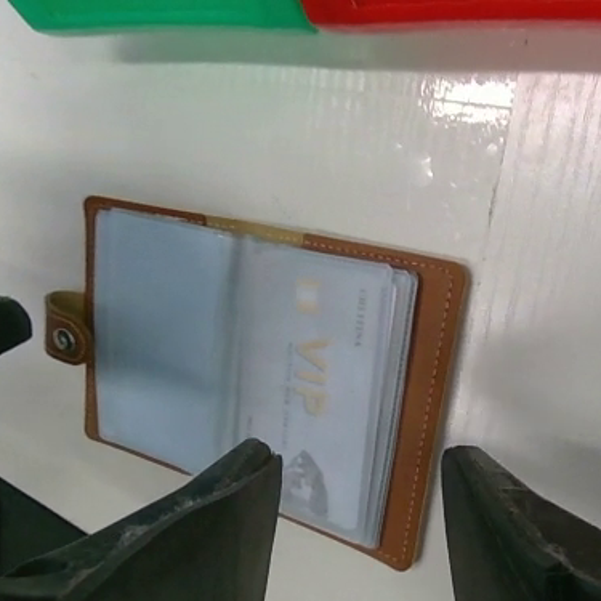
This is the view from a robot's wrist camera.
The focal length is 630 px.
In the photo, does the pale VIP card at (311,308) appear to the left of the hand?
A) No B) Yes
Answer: B)
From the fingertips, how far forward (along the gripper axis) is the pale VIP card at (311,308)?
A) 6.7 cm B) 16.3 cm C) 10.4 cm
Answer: A)
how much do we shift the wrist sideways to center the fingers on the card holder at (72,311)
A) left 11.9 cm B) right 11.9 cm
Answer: A)
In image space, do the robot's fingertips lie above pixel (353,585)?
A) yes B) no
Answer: A)
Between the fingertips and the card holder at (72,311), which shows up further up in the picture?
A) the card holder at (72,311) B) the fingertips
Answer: A)
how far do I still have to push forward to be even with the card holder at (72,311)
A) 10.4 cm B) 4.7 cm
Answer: A)
